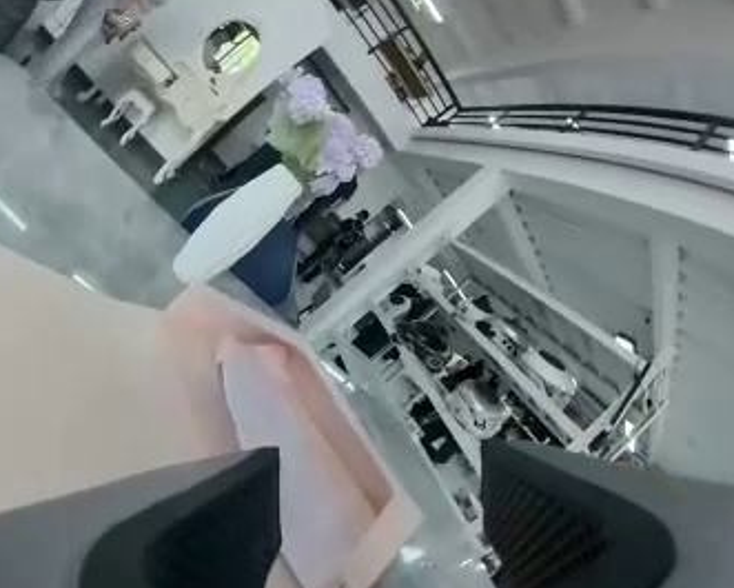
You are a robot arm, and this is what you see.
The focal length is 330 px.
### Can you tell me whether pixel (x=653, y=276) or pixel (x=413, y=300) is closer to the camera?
pixel (x=653, y=276)

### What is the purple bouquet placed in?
A white vase

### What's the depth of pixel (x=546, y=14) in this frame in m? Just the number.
4.10

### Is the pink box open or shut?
Open

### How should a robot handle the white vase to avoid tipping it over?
Grip it gently around its body and keep it upright.

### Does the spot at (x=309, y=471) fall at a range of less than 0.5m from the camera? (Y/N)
Y

